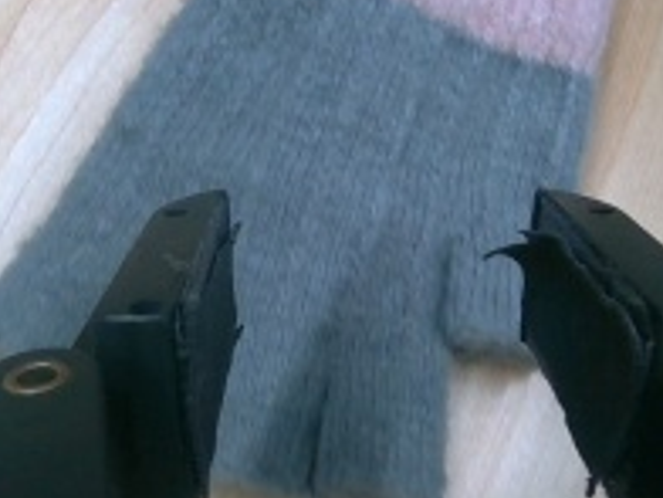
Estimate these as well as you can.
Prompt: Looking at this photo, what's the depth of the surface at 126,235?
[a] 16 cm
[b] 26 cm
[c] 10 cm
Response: a

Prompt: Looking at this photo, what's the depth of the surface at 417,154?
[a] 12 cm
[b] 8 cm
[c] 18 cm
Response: c

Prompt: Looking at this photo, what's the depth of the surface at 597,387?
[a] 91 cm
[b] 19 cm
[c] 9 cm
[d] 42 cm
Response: c

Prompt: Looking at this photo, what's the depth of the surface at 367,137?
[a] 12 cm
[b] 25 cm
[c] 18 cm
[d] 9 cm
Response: c

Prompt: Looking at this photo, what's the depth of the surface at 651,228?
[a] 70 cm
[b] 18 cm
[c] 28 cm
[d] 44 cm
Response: b

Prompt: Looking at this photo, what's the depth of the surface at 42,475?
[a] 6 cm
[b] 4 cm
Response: a

